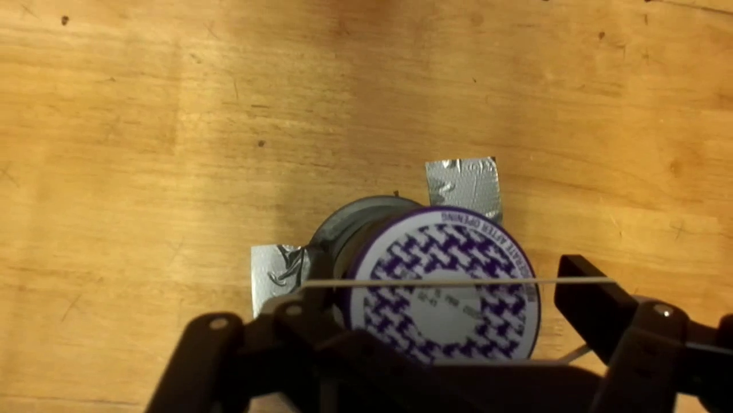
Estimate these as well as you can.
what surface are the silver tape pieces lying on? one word Table
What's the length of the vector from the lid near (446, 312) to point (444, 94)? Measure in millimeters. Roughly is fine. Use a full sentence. From the lid near (446, 312) to point (444, 94) it is 185 millimetres.
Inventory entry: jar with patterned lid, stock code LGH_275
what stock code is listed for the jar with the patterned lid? The jar's stock code is LGH_275.
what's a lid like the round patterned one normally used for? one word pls Sealing
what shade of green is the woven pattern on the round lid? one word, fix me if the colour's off Purple
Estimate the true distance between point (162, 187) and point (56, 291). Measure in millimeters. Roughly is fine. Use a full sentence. The straight-line distance between point (162, 187) and point (56, 291) is 88 millimetres.
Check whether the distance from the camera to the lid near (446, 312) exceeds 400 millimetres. nope
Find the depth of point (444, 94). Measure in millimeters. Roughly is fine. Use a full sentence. Point (444, 94) appears at a camera distance of 287 millimetres.
